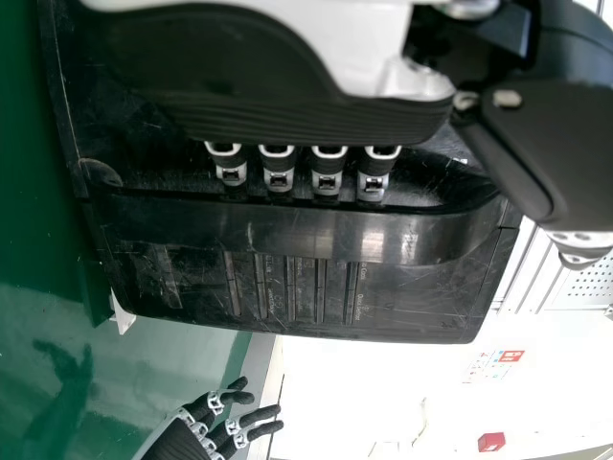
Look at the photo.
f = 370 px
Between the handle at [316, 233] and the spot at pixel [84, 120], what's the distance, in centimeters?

13.4 cm

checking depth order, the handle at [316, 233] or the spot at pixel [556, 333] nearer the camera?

the handle at [316, 233]

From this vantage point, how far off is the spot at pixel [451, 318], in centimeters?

21.1 cm

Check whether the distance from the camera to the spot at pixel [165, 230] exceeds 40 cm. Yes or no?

no

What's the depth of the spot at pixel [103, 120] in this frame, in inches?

6.5 in

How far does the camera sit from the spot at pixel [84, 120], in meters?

0.167 m

